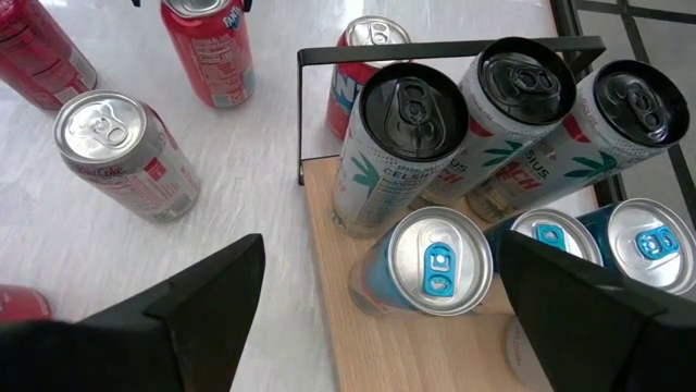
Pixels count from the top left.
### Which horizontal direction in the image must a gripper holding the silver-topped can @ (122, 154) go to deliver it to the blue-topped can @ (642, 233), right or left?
right

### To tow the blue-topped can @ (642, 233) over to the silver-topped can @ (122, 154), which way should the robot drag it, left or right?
left

